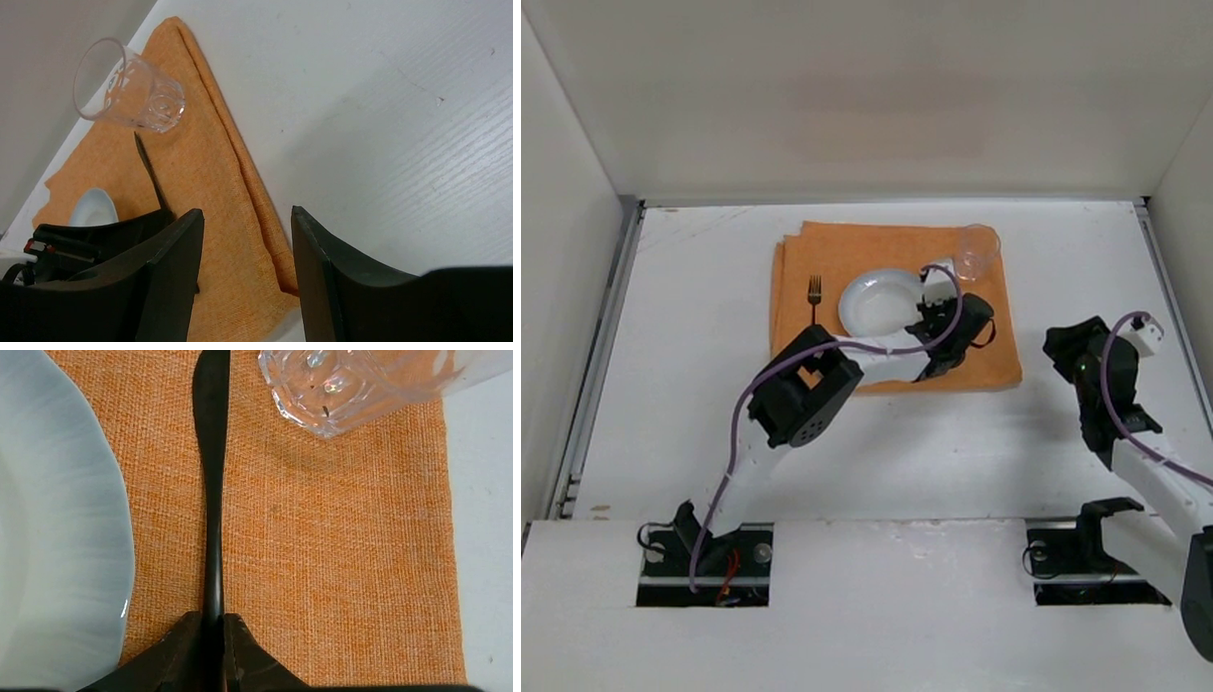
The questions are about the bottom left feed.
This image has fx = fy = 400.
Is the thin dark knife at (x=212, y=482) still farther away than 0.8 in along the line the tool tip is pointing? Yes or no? yes
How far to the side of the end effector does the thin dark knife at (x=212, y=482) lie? 0.1 in to the left
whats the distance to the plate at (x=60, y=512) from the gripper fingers 2.7 in
